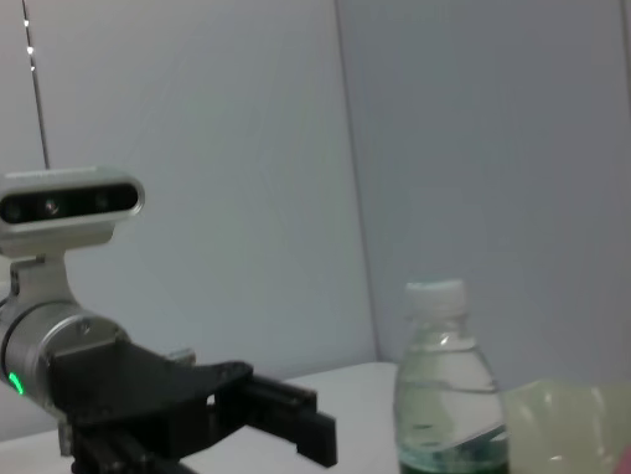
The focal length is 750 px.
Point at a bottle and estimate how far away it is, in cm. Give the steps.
Location: (450, 431)
Opposite edges: (394, 407), (499, 399)
Span in pixels = √((499 - 394)² + (407 - 399)²) = 105 px
Physical span ≈ 5.5 cm
Distance from the camera = focal length × physical span / span in pixels = 750 × 5.5 / 105 = 39.3 cm
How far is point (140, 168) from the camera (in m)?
0.852
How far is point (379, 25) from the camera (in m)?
0.847
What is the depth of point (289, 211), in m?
0.916
